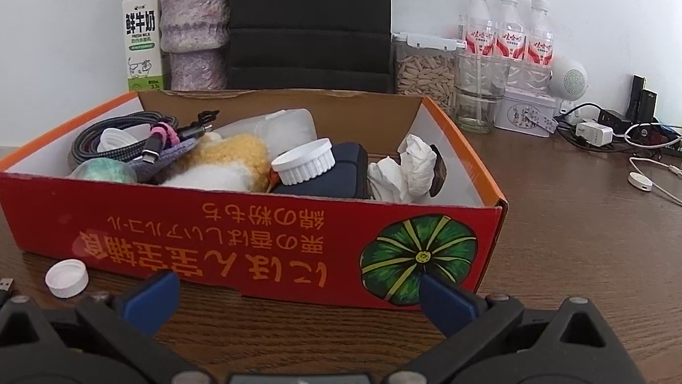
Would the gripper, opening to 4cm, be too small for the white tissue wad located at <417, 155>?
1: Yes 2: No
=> 2
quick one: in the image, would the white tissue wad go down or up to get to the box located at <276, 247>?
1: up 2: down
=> 2
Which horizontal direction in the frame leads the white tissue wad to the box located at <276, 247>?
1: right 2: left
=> 2
